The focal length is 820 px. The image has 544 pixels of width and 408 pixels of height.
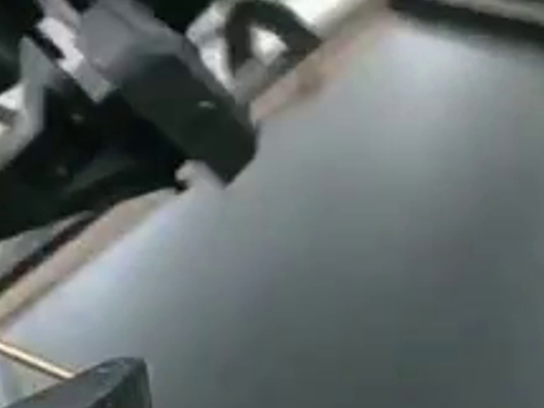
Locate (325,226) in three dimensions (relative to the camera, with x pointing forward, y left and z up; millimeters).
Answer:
(528, -36, -15)

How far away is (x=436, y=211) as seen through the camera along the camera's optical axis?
532 mm

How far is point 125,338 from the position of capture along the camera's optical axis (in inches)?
18.29

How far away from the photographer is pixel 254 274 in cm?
49.7

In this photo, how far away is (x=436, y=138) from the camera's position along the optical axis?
1.971 feet

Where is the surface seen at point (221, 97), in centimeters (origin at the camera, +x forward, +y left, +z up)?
(23.1, 1.3, 2.9)

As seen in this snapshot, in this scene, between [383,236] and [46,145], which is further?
[383,236]

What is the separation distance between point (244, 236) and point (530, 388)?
207 millimetres

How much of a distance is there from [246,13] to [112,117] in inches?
19.94

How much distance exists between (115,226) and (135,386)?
0.452 m

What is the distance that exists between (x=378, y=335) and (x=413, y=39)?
0.368 metres

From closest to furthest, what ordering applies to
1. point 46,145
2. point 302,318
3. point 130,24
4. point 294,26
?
1. point 130,24
2. point 46,145
3. point 302,318
4. point 294,26

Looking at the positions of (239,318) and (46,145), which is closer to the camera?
(46,145)

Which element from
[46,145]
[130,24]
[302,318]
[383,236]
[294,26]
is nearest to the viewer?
[130,24]

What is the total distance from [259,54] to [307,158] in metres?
0.174

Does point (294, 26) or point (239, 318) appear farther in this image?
point (294, 26)

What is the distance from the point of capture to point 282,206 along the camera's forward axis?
1.803 ft

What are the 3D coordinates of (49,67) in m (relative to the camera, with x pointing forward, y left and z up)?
(0.231, 0.058, 0.036)

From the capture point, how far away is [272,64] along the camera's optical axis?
0.680 metres

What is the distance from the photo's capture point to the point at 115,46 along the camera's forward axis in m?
0.217

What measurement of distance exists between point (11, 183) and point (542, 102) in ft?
1.581

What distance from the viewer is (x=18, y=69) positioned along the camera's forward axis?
0.338m

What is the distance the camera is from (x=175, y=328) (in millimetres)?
466
